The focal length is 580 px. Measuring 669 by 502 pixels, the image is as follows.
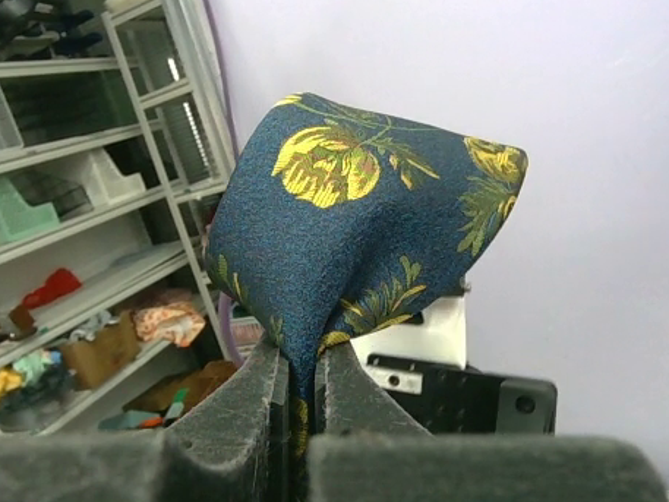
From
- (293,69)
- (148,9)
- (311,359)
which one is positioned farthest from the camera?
(148,9)

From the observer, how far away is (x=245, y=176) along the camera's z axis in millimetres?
138

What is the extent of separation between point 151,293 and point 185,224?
0.379m

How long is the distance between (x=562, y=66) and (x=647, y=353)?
0.354 meters

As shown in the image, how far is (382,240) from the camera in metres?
0.129

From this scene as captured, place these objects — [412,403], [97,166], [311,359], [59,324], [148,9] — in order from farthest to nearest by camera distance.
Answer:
[97,166], [148,9], [59,324], [412,403], [311,359]

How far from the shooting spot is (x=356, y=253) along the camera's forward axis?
0.124m

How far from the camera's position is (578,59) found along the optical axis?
0.610 meters

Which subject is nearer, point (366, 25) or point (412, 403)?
point (412, 403)

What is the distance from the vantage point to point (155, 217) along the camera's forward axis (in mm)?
2771

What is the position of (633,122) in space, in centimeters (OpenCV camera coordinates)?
(31.9, -13.8, 60.9)

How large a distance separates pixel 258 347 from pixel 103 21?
2.514m

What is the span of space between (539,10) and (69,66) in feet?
6.763

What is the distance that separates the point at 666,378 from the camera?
0.684 m

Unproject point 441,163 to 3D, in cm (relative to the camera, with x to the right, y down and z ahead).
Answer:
(2.7, -2.2, 14.4)

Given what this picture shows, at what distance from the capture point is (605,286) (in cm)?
67.6

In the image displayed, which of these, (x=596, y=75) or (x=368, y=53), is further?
(x=368, y=53)

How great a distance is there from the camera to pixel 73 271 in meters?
2.460

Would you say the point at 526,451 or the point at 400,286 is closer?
the point at 526,451

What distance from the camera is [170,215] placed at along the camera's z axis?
2.735 m

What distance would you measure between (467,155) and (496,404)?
14.6cm

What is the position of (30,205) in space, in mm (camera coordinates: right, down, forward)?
(-1139, -170, 2138)
